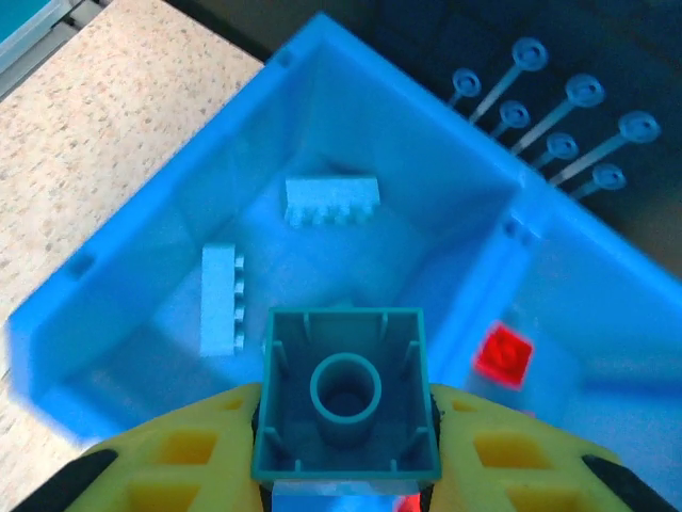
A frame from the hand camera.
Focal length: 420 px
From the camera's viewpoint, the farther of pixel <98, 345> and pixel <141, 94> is pixel <141, 94>.
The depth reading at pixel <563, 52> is two hundred eighteen millimetres.
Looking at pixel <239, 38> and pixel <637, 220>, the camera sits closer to pixel <637, 220>.
